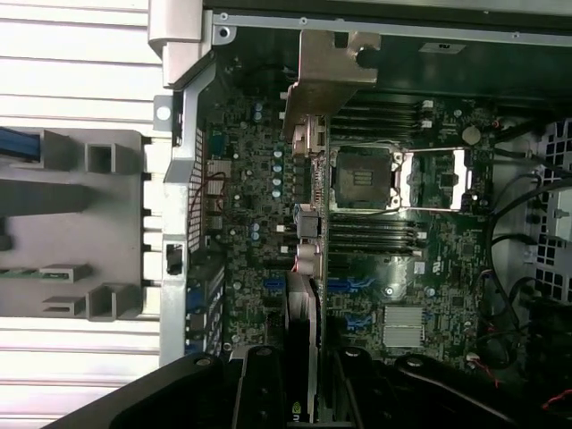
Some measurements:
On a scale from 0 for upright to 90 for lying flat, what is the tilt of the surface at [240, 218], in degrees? about 79 degrees
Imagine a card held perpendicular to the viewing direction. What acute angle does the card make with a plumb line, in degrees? about 87 degrees
